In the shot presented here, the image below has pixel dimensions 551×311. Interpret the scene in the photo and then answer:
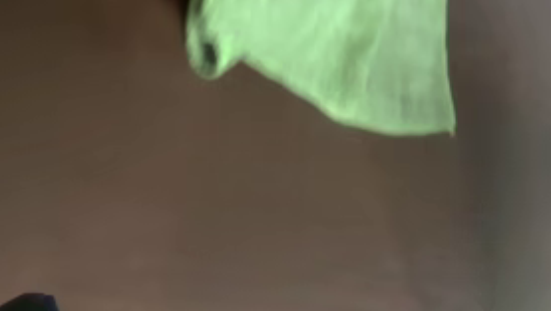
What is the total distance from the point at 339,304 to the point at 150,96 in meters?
0.18

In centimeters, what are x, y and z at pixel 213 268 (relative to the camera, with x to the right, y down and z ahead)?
(-2.6, 4.7, 28.4)

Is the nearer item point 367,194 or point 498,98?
point 367,194

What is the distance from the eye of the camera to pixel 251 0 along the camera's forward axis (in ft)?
0.83

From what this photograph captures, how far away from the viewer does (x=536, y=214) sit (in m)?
0.70

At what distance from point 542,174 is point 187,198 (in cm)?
56.3

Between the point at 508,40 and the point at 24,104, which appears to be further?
the point at 508,40

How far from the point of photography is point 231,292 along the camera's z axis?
0.965ft

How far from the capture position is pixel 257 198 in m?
0.31

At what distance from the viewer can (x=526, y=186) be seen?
0.67 meters

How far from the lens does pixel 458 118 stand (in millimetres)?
508

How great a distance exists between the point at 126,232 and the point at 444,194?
0.997 ft

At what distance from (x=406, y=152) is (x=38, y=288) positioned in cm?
27.6

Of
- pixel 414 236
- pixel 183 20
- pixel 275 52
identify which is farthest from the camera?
pixel 414 236

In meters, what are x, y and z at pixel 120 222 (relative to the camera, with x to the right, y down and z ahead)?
(-0.056, 0.024, 0.242)

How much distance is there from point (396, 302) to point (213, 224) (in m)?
0.19

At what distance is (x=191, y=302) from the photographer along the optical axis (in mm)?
273

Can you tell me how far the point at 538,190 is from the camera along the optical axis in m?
0.71

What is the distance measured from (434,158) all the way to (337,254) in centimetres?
14.6

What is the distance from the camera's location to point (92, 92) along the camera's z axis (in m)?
0.23

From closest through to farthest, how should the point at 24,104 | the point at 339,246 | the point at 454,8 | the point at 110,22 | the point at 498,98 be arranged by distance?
1. the point at 24,104
2. the point at 110,22
3. the point at 339,246
4. the point at 454,8
5. the point at 498,98

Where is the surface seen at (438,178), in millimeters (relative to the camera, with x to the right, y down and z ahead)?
(121, 17, 476)

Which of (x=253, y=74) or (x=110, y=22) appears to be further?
(x=253, y=74)
